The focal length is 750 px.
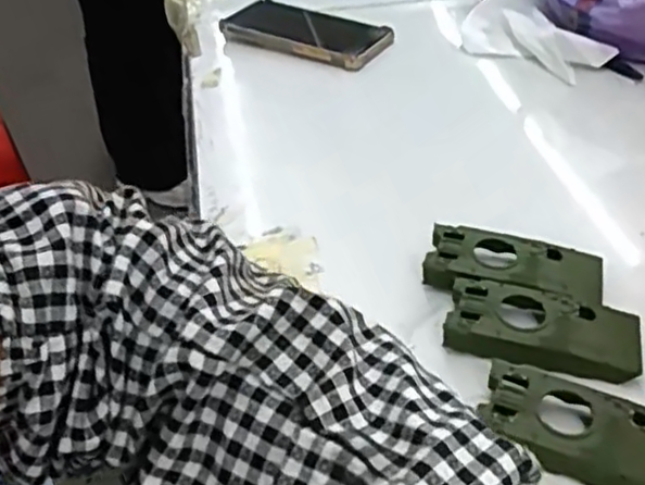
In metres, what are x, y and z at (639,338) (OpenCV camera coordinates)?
(0.175, 0.053, 0.410)

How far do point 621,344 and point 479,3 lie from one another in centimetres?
47.2

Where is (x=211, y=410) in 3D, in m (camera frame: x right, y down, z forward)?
(-0.039, 0.058, 0.262)

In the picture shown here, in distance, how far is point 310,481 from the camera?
229 mm

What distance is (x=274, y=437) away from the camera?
24.8cm

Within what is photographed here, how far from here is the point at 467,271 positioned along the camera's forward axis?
444mm

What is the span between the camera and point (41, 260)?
26.1 centimetres

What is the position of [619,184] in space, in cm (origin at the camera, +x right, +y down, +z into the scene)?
(30.2, -5.9, 75.3)

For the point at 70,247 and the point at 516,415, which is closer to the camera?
the point at 70,247

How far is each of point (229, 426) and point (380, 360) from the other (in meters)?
0.057

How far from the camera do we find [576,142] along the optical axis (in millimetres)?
744

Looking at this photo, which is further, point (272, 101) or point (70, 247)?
point (272, 101)

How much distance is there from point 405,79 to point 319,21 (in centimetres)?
11.9

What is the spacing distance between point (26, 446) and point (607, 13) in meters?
0.589

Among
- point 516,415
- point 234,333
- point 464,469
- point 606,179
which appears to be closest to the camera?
point 464,469

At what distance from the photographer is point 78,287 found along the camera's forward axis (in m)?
0.274

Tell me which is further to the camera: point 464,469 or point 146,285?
point 146,285

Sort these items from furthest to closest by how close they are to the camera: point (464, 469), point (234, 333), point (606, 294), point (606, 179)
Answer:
point (606, 179)
point (606, 294)
point (234, 333)
point (464, 469)

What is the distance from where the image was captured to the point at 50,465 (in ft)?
0.906

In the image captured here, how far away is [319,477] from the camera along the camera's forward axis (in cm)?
22.8

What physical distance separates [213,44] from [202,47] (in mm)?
11

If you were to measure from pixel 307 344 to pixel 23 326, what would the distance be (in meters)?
0.096

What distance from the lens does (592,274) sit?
0.445m
